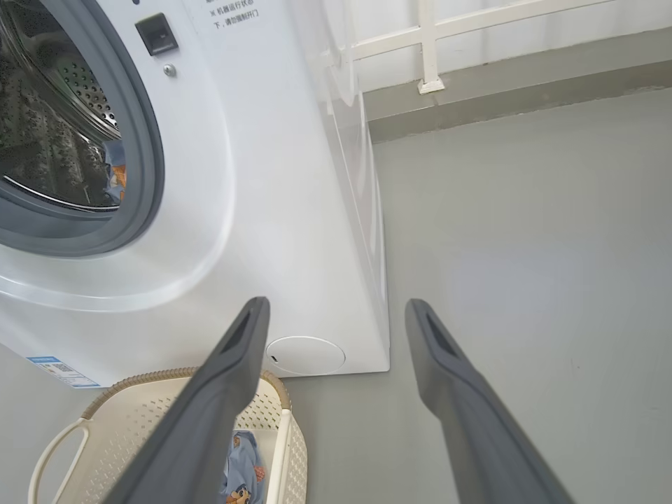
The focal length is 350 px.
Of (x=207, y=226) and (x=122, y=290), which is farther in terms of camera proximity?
(x=122, y=290)

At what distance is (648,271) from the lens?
49.0 centimetres

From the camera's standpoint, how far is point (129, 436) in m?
0.44

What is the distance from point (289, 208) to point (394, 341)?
319 mm

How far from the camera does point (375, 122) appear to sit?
92.5 cm

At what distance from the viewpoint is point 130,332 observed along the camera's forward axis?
0.44m

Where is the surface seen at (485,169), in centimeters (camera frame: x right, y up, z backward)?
(33.5, 18.5, -76.7)

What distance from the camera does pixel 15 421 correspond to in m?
0.60

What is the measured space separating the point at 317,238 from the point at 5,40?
61.4 centimetres

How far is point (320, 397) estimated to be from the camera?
1.617 ft

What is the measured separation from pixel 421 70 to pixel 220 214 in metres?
0.90

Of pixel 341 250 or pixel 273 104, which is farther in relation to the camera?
pixel 341 250

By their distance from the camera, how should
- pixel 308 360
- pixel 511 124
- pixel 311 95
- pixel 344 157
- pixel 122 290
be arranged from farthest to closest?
pixel 511 124 > pixel 308 360 > pixel 122 290 > pixel 344 157 > pixel 311 95

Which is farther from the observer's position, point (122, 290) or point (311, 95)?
point (122, 290)

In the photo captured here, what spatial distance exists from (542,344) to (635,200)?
350 mm

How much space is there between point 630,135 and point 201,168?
34.42 inches

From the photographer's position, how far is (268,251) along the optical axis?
32.3 cm

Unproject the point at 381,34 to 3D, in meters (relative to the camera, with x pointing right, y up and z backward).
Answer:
(0.123, 0.577, -0.896)

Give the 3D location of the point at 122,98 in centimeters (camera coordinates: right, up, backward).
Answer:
(-15.8, 11.4, -24.4)

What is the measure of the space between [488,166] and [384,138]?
12.04 inches

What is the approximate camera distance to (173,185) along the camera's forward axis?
299mm

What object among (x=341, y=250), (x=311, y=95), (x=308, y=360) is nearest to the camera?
(x=311, y=95)

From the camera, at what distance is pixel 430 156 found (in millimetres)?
872
